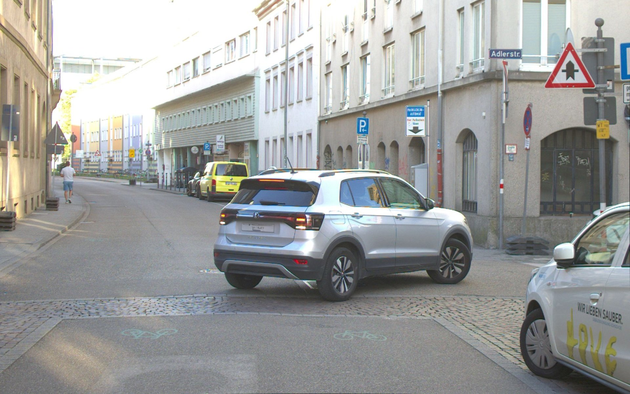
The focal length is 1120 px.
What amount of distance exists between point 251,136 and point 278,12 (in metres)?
8.54

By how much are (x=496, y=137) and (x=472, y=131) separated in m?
1.90

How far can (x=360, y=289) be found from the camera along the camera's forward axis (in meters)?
13.7

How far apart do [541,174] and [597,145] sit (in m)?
1.52

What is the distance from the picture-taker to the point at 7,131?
89.6 ft

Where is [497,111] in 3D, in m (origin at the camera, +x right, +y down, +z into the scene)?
(3.89, -1.70, 23.70)

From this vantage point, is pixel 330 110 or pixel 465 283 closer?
pixel 465 283

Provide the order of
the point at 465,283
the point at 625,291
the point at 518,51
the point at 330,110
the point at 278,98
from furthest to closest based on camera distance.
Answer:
the point at 278,98, the point at 330,110, the point at 518,51, the point at 465,283, the point at 625,291

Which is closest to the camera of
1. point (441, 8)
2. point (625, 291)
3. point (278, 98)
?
point (625, 291)

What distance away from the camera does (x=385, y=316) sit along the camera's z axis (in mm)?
12573

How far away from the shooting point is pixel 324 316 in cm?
1237

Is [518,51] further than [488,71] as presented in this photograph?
No

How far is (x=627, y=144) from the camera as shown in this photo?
23462 mm

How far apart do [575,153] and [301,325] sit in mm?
17752

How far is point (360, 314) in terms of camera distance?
496 inches

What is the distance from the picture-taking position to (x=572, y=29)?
23.6 meters

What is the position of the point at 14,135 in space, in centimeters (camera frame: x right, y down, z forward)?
(-716, -138, 2701)

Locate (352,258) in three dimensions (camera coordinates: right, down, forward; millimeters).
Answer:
(485, 796, 13650)

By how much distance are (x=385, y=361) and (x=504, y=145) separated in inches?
577

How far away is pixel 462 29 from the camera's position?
26.3 meters

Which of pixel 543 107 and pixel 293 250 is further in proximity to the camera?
pixel 543 107

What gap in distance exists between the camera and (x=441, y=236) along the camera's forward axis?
587 inches

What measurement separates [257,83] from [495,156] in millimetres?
38643
